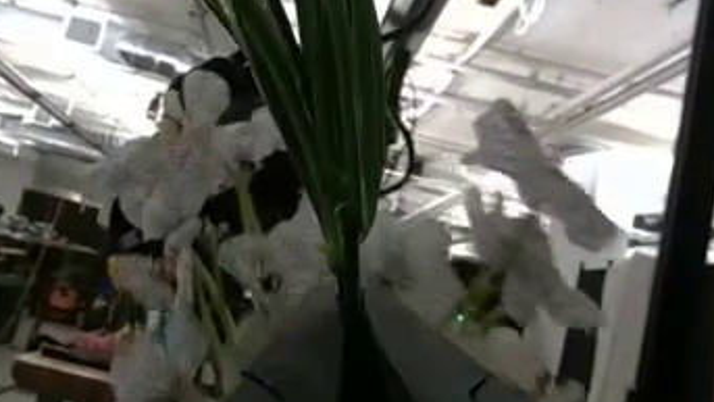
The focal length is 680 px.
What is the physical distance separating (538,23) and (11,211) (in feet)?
14.083

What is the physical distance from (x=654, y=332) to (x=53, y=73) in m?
5.574

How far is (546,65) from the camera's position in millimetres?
4268

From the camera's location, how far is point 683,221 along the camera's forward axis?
26.08 inches

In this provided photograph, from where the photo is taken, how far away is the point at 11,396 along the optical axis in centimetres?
419.8

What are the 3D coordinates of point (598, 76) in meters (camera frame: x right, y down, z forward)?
(1.418, -0.741, 4.160)

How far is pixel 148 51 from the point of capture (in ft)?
17.179

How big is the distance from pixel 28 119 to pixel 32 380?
14.742ft

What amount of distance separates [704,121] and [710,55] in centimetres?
6.8

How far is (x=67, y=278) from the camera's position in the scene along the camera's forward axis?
5502mm

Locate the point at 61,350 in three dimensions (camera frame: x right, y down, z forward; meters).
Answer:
(-0.785, 0.398, 1.712)

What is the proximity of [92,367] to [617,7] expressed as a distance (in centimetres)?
303.9

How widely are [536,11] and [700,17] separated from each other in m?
3.232

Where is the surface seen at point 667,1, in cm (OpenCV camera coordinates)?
(135.7, -88.2, 311.5)

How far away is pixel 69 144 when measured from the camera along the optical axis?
18.160 feet

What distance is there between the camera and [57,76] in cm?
534.8

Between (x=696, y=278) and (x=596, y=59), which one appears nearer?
(x=696, y=278)

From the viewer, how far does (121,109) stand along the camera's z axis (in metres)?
5.523

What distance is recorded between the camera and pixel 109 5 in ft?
15.726
